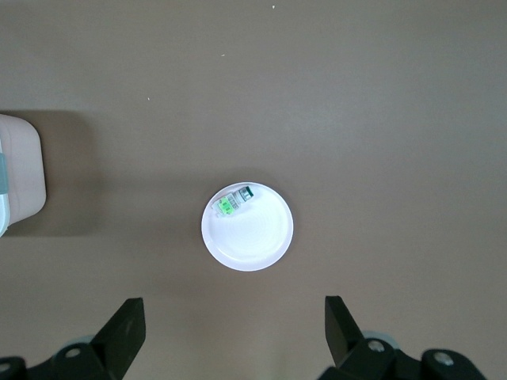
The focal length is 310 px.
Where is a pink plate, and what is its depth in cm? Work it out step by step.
Location: (262, 248)
Opposite edges: (201, 226), (293, 226)
Size in the image = 293 - 201 = 92 px
Real size ≈ 18.6 cm
Depth = focal length · real size / size in the image = 310 · 18.6 / 92 = 62.7 cm
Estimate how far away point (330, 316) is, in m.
0.138
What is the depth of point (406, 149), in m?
0.605
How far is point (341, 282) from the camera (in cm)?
64.9
